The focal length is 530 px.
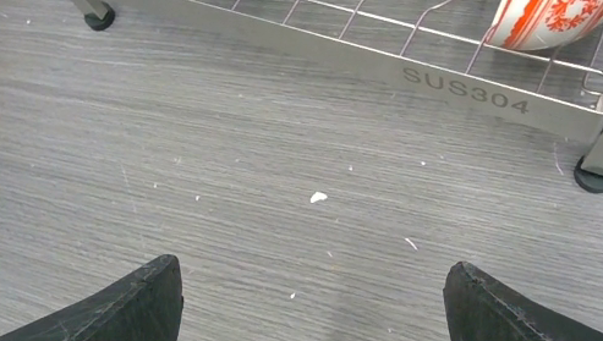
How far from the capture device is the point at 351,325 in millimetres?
296

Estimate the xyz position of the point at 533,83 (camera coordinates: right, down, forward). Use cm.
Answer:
(14.2, -5.3, 32.0)

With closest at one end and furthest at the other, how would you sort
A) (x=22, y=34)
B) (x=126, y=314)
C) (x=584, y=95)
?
(x=126, y=314)
(x=584, y=95)
(x=22, y=34)

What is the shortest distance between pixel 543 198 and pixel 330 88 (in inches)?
5.95

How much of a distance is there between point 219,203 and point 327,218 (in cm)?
7.4

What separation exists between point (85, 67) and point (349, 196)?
0.789 ft

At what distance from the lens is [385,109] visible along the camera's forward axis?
0.341m

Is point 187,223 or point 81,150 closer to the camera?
point 187,223

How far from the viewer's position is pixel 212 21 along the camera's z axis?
1.069 ft

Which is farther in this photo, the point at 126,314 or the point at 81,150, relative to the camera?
the point at 81,150

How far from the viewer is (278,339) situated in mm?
304

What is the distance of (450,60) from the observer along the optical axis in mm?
341

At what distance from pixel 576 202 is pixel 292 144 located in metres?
0.174

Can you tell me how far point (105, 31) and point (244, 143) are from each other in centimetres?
16.5

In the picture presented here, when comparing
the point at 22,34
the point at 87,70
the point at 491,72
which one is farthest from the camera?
the point at 22,34

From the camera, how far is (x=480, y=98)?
10.16 inches

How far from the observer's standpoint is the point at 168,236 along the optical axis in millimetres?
349

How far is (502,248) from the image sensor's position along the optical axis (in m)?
0.290

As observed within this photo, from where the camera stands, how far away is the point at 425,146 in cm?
32.5

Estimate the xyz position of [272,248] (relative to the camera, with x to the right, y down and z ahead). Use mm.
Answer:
(-18, 49, 327)

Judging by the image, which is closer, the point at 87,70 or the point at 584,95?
the point at 584,95

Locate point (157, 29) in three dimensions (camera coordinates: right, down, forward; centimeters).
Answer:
(-11.0, -10.7, 41.9)

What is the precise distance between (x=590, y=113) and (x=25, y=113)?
1.294 ft
